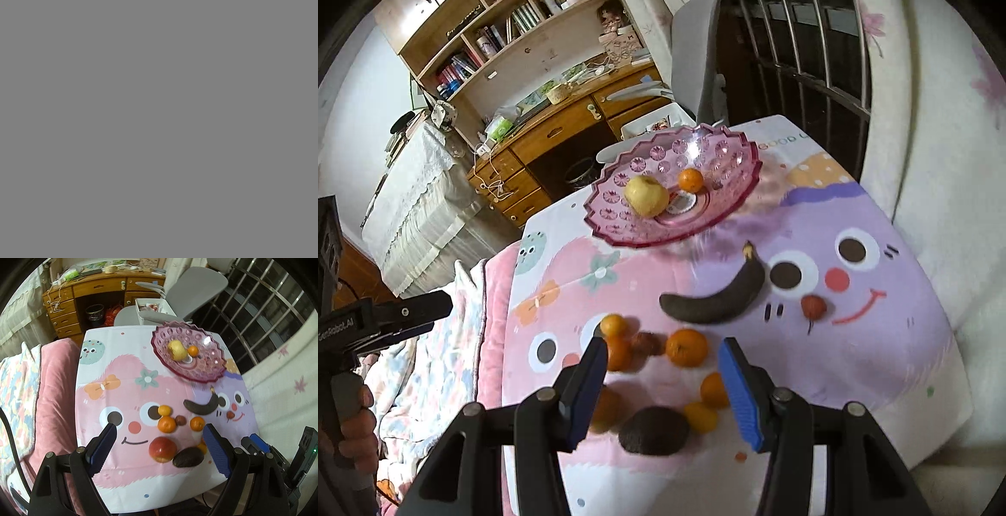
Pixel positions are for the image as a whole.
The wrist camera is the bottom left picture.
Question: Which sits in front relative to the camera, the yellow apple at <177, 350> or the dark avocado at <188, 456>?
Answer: The dark avocado.

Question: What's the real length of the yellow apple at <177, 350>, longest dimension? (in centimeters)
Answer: 7.4 centimetres.

